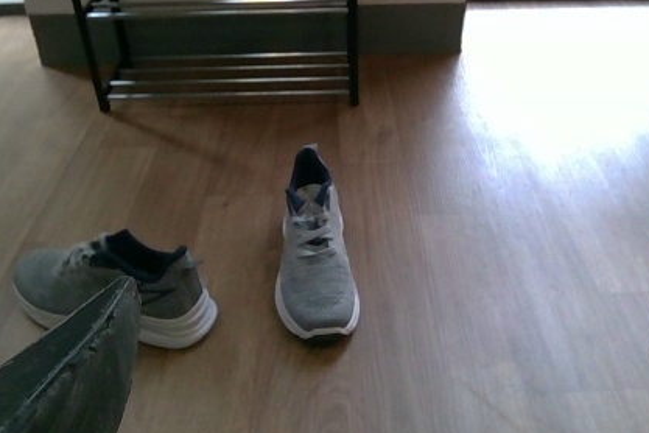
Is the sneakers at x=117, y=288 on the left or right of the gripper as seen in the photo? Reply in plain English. Hmm, left.
